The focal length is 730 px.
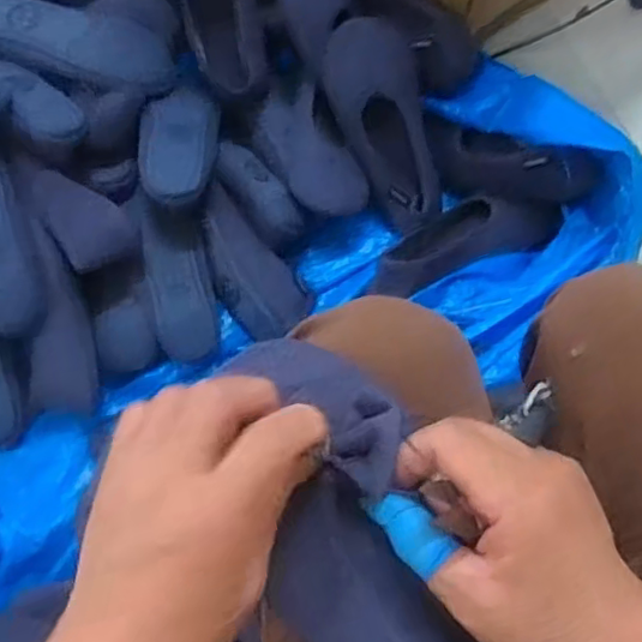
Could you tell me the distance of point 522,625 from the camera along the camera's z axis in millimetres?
281

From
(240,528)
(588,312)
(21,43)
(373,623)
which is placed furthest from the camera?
(21,43)

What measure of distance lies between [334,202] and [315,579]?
576 millimetres

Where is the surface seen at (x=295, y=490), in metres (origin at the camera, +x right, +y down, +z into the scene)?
(-0.011, 0.074, 0.319)

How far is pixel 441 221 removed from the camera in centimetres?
86.8

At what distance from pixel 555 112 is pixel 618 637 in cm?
61.7

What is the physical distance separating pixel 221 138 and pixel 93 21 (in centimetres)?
19.6

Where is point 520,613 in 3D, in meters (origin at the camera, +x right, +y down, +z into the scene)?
(0.076, 0.111, 0.281)

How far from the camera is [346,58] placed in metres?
0.809

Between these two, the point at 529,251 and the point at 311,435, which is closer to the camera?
the point at 311,435

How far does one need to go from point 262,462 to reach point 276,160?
2.162ft

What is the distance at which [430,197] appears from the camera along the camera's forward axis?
87.7cm

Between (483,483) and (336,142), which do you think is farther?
(336,142)

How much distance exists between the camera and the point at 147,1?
87.0cm

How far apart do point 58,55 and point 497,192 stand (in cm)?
52.8

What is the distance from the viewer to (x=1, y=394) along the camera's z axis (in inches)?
33.68

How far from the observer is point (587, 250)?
766mm

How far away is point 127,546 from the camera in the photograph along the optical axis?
0.883 ft

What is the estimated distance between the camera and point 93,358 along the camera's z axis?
827 mm

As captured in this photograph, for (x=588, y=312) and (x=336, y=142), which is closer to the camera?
(x=588, y=312)

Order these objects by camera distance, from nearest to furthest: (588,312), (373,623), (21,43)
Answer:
(373,623) < (588,312) < (21,43)

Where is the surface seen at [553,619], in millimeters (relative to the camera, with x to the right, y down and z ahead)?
(88, 113, 279)

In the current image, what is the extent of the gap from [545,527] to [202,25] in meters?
0.728
